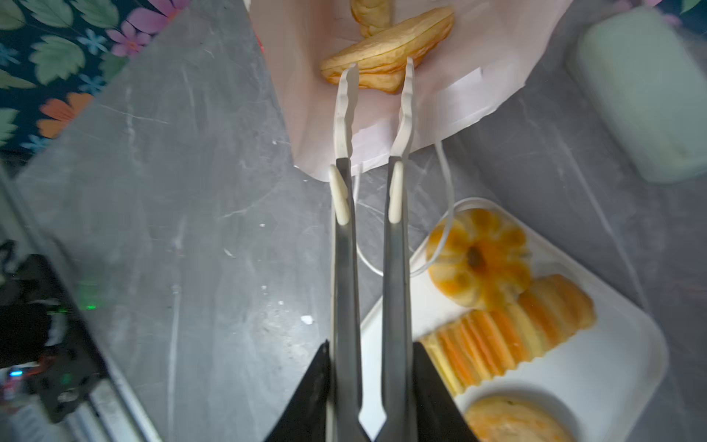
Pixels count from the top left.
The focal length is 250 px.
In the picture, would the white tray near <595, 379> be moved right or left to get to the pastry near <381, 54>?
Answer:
left
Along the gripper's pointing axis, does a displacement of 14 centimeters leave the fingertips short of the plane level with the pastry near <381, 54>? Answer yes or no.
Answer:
Yes.
